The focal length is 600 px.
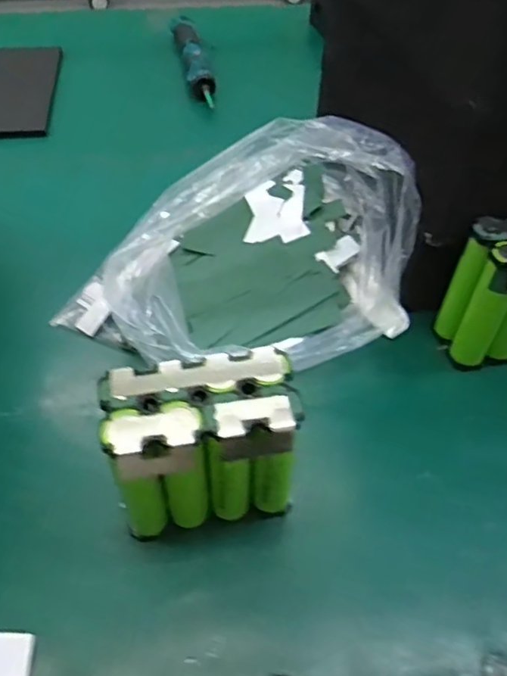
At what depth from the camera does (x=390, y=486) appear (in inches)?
22.40

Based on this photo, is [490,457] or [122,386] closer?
[122,386]

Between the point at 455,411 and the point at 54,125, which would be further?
the point at 54,125

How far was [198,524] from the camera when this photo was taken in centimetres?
50.1

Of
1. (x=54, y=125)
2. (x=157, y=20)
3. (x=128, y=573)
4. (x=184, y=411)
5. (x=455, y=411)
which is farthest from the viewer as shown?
(x=157, y=20)

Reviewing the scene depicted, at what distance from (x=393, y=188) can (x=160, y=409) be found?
34.8cm

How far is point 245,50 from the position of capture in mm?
1102

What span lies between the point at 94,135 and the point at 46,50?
0.960 ft

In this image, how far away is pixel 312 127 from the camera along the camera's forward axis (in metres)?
0.612

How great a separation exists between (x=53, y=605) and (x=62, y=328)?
29.4cm

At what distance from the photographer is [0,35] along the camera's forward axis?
3.700ft

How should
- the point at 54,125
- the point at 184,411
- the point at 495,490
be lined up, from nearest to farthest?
1. the point at 184,411
2. the point at 495,490
3. the point at 54,125

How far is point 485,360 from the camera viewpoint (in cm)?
61.6

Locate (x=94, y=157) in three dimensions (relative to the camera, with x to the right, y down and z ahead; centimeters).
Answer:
(-23.3, -26.6, 87.3)

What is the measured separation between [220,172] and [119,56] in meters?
0.609

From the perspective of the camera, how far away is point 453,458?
0.571 meters

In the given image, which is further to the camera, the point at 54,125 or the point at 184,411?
the point at 54,125

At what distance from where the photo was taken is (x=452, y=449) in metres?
0.577

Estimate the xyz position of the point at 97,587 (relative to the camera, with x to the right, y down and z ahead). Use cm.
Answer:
(-12.3, 19.7, 46.8)

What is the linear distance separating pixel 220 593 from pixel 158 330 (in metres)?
0.233

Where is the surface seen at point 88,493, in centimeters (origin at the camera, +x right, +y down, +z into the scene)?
(-14.5, 13.7, 52.0)

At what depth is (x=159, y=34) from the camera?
1.142 m

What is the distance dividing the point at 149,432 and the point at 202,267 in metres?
0.319
